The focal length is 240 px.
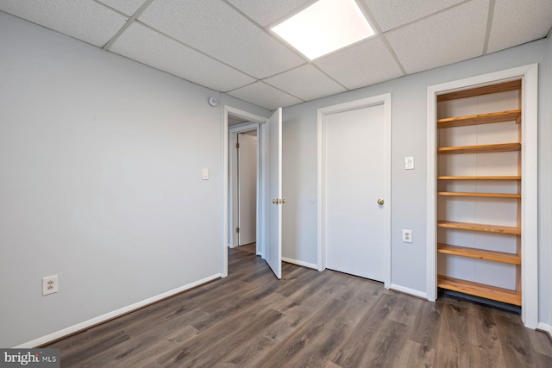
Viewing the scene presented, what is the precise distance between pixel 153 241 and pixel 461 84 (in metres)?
3.13

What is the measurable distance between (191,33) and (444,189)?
2.71 m

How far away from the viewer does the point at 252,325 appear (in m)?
1.92

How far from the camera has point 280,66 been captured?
7.25 ft

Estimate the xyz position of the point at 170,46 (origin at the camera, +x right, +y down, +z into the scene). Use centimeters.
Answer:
(-83, -108, 187)

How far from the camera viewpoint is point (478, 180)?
228 cm

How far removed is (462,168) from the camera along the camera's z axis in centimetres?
236

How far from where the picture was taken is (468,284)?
2.25m

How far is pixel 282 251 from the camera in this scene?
11.5ft

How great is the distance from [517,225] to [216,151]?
3.00m

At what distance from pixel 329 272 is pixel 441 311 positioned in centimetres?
120

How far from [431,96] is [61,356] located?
3.53m

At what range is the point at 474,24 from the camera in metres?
1.62

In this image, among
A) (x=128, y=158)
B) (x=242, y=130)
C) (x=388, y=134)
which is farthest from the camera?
(x=242, y=130)

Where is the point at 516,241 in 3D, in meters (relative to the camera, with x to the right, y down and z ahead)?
(2.14, 0.51, 2.13)

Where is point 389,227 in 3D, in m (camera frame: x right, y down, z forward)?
(1.20, 0.46, 2.53)

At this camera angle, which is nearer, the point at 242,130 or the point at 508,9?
the point at 508,9

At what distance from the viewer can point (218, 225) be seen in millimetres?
2812

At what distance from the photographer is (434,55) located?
2.02 meters

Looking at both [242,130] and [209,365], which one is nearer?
[209,365]

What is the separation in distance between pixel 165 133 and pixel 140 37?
82cm

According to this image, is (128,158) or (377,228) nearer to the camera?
(128,158)

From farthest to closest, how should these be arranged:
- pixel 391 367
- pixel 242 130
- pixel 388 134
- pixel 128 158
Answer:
pixel 242 130
pixel 388 134
pixel 128 158
pixel 391 367
